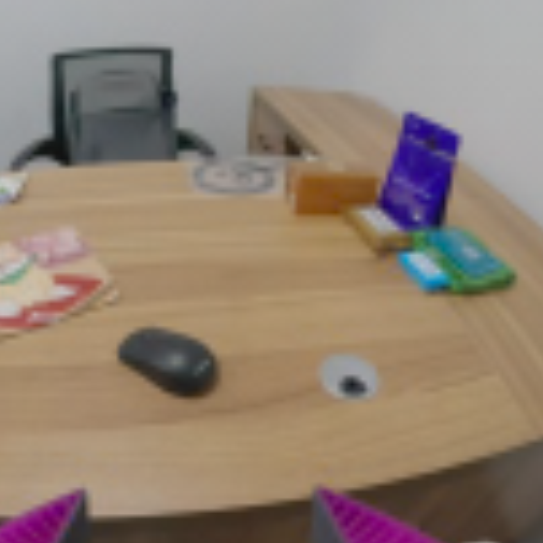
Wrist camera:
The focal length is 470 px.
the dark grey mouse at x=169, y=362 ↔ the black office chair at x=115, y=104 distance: 1.211 m
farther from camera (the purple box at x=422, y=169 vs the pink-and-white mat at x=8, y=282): the purple box
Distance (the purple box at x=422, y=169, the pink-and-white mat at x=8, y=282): 0.671 m
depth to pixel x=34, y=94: 1.739 m
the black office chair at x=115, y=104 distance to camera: 1.399 m
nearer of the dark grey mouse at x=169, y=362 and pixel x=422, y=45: the dark grey mouse at x=169, y=362
